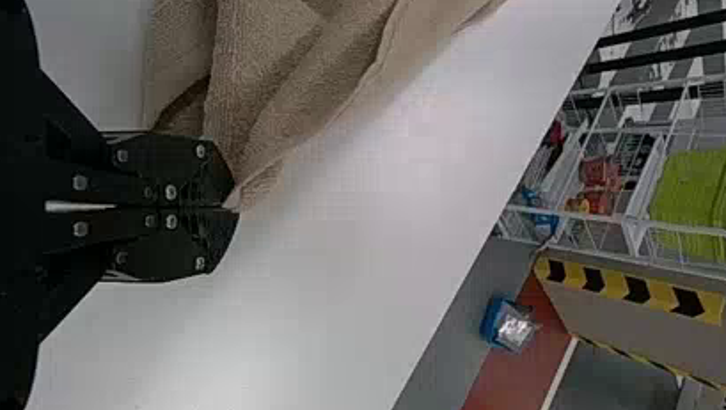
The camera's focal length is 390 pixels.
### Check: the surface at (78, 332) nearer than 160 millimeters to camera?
no

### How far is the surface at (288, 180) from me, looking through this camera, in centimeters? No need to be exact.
29 centimeters

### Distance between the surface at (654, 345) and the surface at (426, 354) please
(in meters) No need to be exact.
1.33 meters

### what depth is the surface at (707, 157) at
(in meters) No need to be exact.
1.26 meters

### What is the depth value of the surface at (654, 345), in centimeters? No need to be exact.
202 centimeters

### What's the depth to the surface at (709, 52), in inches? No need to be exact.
73 inches

